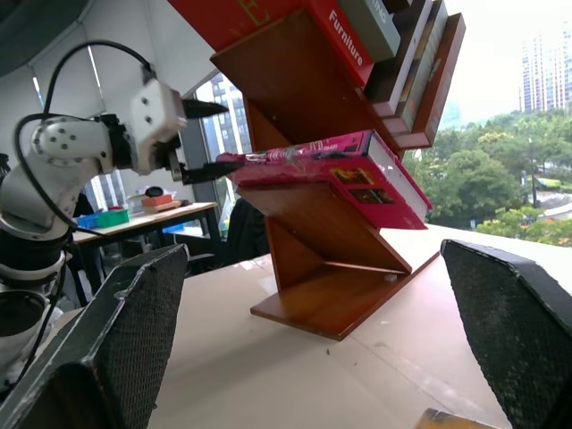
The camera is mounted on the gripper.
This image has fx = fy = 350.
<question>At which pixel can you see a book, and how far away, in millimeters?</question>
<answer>(334,169), 359 mm</answer>
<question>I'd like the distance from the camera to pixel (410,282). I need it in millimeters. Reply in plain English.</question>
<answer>The distance between the lens and pixel (410,282) is 481 mm.</answer>
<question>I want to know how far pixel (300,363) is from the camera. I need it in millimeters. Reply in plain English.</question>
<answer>Pixel (300,363) sits 370 mm from the camera.</answer>
